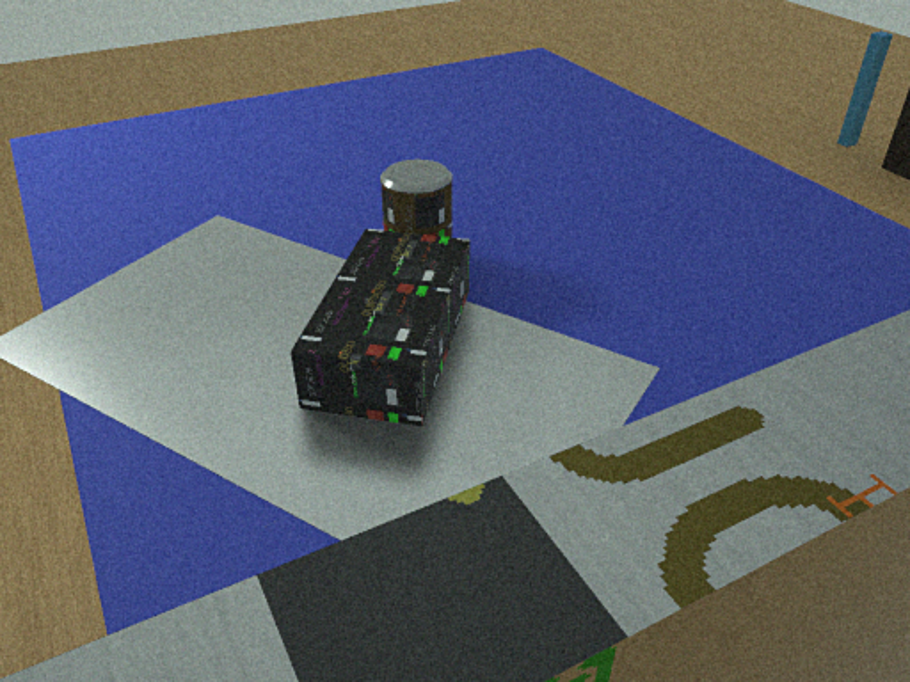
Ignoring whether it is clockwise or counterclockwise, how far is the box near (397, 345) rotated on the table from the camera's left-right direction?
about 78°
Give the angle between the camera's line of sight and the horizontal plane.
about 37°
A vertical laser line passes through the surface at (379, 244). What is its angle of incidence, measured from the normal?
about 0°
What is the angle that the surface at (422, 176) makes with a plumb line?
about 90°
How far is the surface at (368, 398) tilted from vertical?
about 0°
